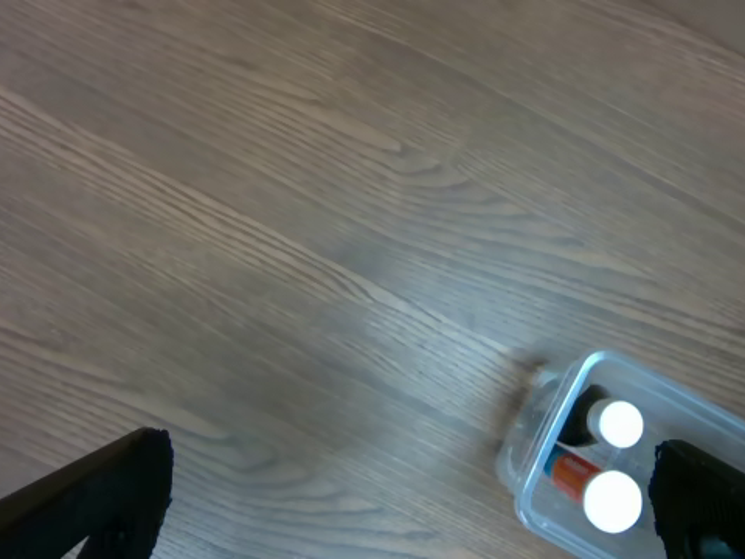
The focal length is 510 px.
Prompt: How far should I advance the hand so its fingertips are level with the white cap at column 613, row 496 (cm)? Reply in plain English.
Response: 13.7 centimetres.

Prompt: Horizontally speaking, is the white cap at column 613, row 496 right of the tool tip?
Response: yes

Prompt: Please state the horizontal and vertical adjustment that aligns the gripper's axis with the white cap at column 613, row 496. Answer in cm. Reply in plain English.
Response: Shift 11.9 centimetres right and 16.9 centimetres down.

